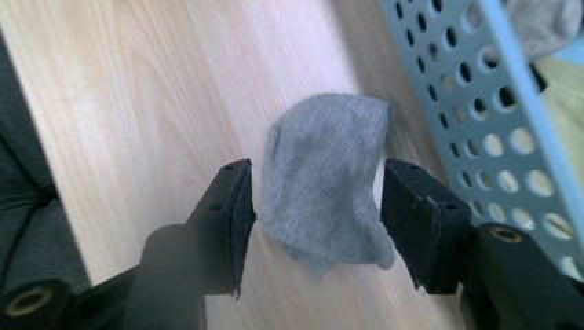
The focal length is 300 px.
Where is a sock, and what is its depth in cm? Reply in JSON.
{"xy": [324, 186], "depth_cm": 13.7}
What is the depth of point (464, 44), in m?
0.109
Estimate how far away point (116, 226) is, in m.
0.173
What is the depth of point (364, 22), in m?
0.173
